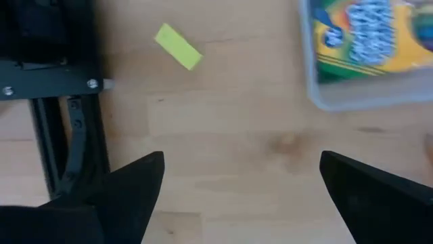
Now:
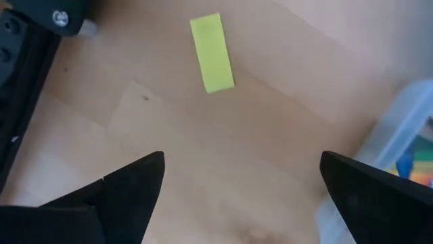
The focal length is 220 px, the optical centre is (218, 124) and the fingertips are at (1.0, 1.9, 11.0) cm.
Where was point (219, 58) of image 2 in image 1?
[182, 45]
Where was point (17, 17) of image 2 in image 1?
[74, 99]
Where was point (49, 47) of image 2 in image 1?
[95, 108]
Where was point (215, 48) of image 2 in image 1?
[176, 42]
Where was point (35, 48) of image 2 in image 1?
[89, 112]
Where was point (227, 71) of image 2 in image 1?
[192, 50]
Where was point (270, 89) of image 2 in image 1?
[223, 41]
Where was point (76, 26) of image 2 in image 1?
[101, 83]
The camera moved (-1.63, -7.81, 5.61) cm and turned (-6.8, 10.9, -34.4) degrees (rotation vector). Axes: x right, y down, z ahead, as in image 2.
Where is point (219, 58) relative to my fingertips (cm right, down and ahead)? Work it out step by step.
Same point in image 1: (182, 45)
Lens distortion: small
With the camera's turn undone = (182, 45) rotated by (6.8, -10.9, 34.4) degrees = (201, -7)
Disparity in y = -7 − 58 = -65 px
Pixels from centre = -7 − 124 = -131 px
Depth = (focal length × move down − pixels from centre × move ahead) ÷ disparity = (220 × (-7.81) − (-131) × 5.61) ÷ (-65) = (-1718.2 − (-734.91)) ÷ (-65) = -983.29 ÷ (-65) = 15.1 cm
Right of the camera = (x − centre x) × depth ÷ focal length = (219 − 218) × 15.1 ÷ 220 = 0.1 cm
Down from the camera = (y − centre y) × depth ÷ focal length = (58 − 124) × 15.1 ÷ 220 = -4.5 cm
Offset = (right, down, depth) − fingertips = (0.1, -4.5, 15.1) − (1.0, 1.9, 11.0) = (-0.9, -6.4, 4.1) cm
Between the fingers? no
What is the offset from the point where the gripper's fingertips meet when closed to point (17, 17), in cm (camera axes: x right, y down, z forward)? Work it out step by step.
Same point in image 1: (74, 99)
Lens distortion: small
With the camera's turn undone = (74, 99) rotated by (6.8, -10.9, 34.4) degrees = (57, -40)
Disparity in y = -40 − 17 = -57 px
Pixels from centre = -40 − 124 = -164 px
Depth = (focal length × move down − pixels from centre × move ahead) ÷ disparity = (220 × (-7.81) − (-164) × 5.61) ÷ (-57) = (-1718.2 − (-920.04)) ÷ (-57) = -798.16 ÷ (-57) = 14.0 cm
Right of the camera = (x − centre x) × depth ÷ focal length = (17 − 218) × 14.0 ÷ 220 = -12.8 cm
Down from the camera = (y − centre y) × depth ÷ focal length = (17 − 124) × 14.0 ÷ 220 = -6.8 cm
Offset = (right, down, depth) − fingertips = (-12.8, -6.8, 14.0) − (1.0, 1.9, 11.0) = (-13.8, -8.7, 3.0) cm
Between the fingers? no
